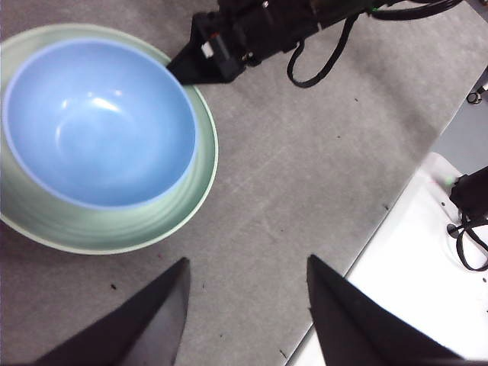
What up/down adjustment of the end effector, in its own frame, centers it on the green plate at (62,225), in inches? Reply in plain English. In the tool frame, the vertical correction needed to align with the green plate at (62,225) is 1.9 inches down.
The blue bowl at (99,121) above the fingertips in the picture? Yes.
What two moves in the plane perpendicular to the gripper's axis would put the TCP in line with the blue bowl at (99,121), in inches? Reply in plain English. Along its own axes, the gripper should go toward the blue bowl by 5.1 inches to the left and 0.7 inches up.
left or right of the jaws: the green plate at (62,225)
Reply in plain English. The side of the gripper that the green plate is on is the left.
